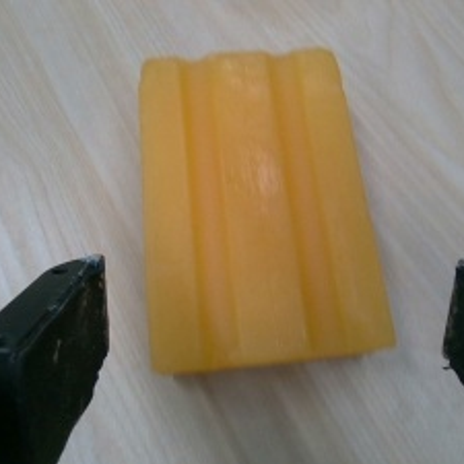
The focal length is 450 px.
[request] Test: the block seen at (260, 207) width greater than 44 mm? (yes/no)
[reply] yes
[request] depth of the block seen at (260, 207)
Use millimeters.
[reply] ~141 mm
